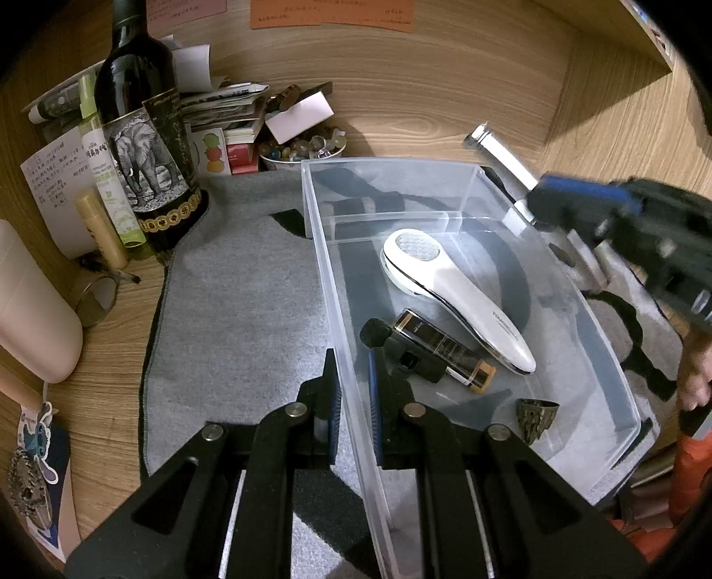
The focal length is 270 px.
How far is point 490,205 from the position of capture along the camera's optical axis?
0.215 meters

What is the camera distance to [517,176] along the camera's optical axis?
0.342 ft

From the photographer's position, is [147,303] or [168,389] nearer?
[168,389]

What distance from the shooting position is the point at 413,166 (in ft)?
0.682

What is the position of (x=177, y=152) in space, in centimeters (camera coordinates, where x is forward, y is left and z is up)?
(16.2, 14.0, 10.6)

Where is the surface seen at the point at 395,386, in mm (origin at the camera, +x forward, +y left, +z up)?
(92, -14, -35)

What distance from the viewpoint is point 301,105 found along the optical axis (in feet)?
0.809

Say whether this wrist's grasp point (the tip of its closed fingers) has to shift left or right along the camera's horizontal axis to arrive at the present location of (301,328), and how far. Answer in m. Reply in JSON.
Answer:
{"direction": "left", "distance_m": 0.038}

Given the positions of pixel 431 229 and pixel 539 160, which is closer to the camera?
pixel 431 229

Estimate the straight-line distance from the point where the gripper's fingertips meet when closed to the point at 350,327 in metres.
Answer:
0.063

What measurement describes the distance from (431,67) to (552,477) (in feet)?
1.430

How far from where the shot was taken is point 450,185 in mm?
229

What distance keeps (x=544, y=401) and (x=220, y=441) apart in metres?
0.186

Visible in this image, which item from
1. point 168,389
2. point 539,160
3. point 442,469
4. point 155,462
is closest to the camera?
point 442,469

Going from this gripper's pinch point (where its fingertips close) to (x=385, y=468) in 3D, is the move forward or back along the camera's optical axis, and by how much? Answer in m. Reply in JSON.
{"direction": "back", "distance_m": 0.064}

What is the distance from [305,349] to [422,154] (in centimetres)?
36.7

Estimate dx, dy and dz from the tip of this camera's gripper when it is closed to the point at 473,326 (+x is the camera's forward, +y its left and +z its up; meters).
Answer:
(0.045, -0.080, 0.009)

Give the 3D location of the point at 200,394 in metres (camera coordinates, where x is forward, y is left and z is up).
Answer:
(0.151, 0.104, -0.070)

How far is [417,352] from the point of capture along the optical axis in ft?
0.542

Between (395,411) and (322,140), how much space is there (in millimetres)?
288

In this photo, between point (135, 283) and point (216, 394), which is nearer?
point (216, 394)

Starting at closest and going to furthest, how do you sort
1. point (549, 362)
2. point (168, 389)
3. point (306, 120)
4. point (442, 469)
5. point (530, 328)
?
point (442, 469) → point (168, 389) → point (549, 362) → point (530, 328) → point (306, 120)

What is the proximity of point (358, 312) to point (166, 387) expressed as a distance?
0.503 ft

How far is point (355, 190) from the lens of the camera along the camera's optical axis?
217 millimetres

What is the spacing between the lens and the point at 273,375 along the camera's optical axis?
0.167 metres

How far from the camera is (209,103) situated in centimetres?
18.3

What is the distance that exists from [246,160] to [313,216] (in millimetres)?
163
